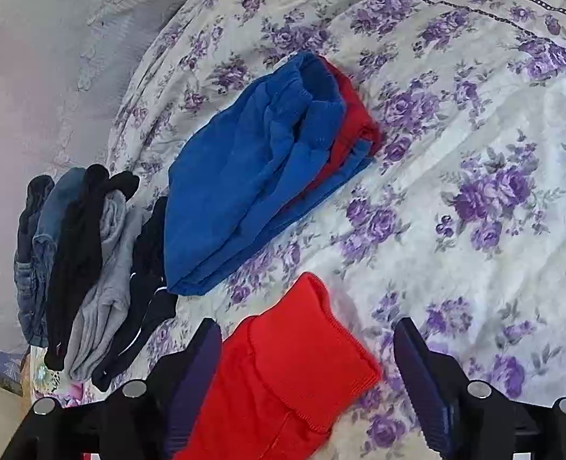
1. How distant is point (162, 171) from point (512, 171) in cm? Answer in JSON.
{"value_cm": 48.8}
2. Is point (156, 141) further back in the scene than point (271, 352)? Answer in JSON.
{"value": true}
3. Hey, which is nearer the camera, point (162, 171) or point (187, 110)? Answer in JSON.
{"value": "point (187, 110)"}
4. What's the spatial distance between point (152, 46) and point (187, 110) in cm? Answer in JSON.
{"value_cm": 15.4}
5. Along the viewing direction, how far away is point (272, 180) in cm? Answer in JSON.
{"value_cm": 23.6}
6. Could you estimate how far point (512, 171) is from the camera in cm? Answer in JSON.
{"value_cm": 13.2}
7. Depth to point (152, 46), please. Answer in cm. Answer in JSON.
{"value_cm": 45.4}
